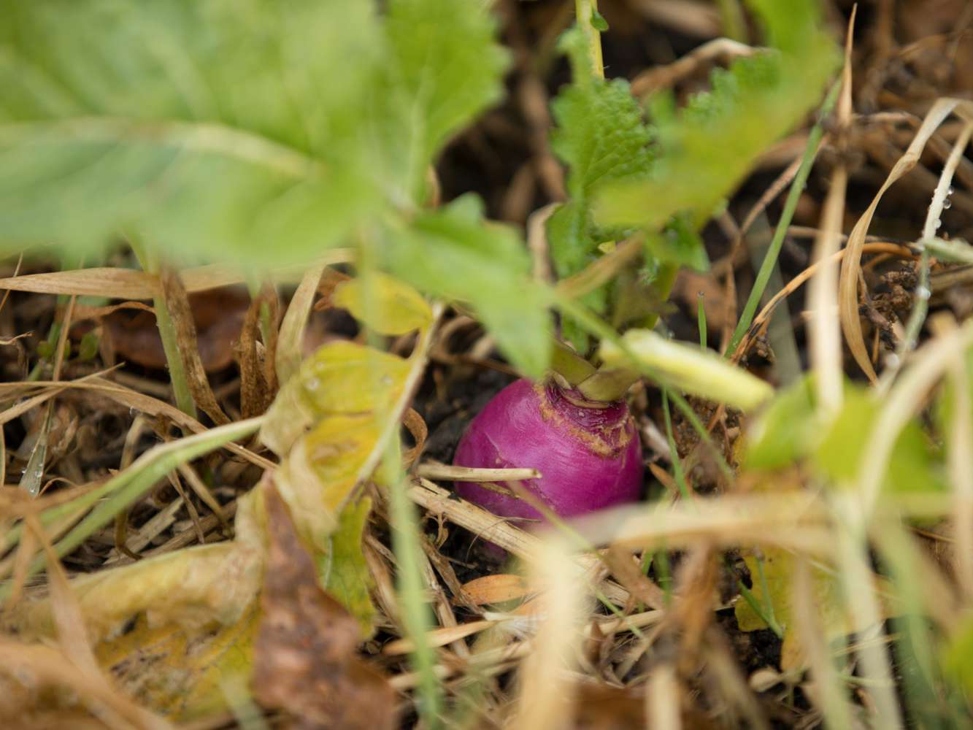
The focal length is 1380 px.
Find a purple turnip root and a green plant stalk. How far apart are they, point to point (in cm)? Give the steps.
Purple turnip root: at (554, 449), depth ≈ 51.5 cm
Green plant stalk: at (783, 221), depth ≈ 50.2 cm
Gap across the image ≈ 11.8 cm
Depth gap = 51.5 − 50.2 = 1.3 cm
Distance = √(gap across the image² + depth gap²) = √(11.8² + 1.3²) = 11.9 cm
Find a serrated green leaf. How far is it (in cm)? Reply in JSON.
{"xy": [593, 160], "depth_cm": 47.3}
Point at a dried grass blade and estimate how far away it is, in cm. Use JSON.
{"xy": [869, 212], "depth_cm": 50.3}
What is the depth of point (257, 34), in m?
0.407
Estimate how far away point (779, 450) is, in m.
0.406
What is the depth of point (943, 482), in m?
0.403
